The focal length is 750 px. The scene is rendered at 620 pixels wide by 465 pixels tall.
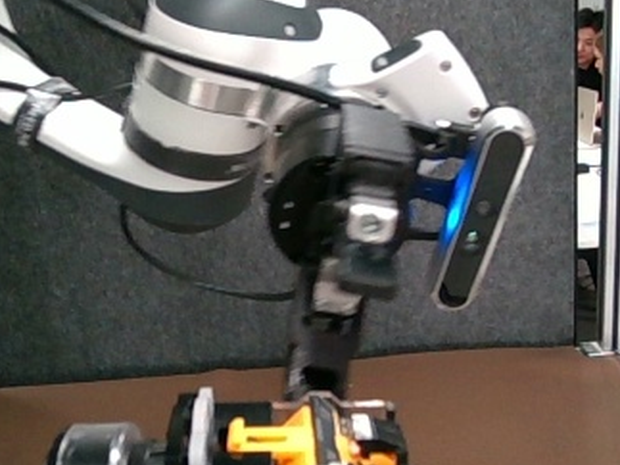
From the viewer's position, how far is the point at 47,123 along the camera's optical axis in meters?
0.426

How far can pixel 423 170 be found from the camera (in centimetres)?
41.0

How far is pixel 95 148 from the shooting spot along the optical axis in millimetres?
424

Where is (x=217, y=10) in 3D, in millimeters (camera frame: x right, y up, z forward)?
(-46, 111, 376)

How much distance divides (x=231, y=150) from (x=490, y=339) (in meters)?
1.042

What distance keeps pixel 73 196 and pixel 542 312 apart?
860mm

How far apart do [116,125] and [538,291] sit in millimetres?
1051

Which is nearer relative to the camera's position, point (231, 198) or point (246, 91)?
point (246, 91)

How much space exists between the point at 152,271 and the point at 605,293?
0.785 meters

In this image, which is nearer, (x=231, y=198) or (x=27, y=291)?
(x=231, y=198)

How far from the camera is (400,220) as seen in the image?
35.1cm

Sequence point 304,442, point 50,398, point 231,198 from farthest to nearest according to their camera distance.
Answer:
point 50,398, point 231,198, point 304,442

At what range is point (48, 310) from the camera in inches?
53.52

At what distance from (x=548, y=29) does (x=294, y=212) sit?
99.2cm

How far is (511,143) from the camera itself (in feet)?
1.147

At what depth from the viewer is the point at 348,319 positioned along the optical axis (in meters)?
0.385

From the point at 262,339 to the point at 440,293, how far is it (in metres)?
0.981

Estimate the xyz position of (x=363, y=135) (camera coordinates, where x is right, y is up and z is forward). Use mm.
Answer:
(25, 44, 346)

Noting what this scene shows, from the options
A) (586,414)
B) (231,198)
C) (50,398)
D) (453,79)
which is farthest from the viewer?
(50,398)

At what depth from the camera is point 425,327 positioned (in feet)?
4.420

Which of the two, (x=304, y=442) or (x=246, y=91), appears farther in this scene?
(x=246, y=91)

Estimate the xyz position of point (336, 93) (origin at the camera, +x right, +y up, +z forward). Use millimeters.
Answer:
(13, 69, 372)

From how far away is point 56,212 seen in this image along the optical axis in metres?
1.314
